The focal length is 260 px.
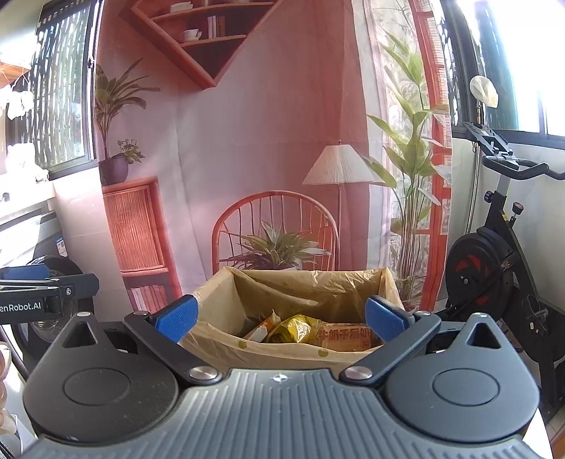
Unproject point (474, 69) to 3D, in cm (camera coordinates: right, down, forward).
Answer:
(116.0, -97.6, 101.7)

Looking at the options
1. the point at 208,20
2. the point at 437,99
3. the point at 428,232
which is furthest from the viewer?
the point at 428,232

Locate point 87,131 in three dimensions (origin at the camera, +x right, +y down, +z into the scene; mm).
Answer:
(-958, -501, 979)

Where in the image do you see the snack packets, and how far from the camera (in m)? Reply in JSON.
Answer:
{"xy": [304, 332], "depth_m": 0.368}

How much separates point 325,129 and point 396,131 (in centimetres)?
24.1

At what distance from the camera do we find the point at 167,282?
2.474ft

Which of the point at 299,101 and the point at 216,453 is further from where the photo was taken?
the point at 299,101

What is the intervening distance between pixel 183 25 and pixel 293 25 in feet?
1.039

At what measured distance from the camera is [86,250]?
3.254 ft

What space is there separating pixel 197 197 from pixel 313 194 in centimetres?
32.8

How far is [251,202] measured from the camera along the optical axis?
730mm

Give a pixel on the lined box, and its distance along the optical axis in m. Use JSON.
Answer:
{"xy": [293, 282], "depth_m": 0.436}

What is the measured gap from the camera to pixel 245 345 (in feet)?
0.869

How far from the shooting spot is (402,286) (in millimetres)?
904

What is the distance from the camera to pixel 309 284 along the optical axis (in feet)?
1.404

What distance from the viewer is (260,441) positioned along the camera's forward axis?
0.120ft

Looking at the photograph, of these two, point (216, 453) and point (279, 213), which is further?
point (279, 213)

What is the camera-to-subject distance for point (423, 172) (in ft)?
2.570

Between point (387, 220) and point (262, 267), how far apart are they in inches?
16.97
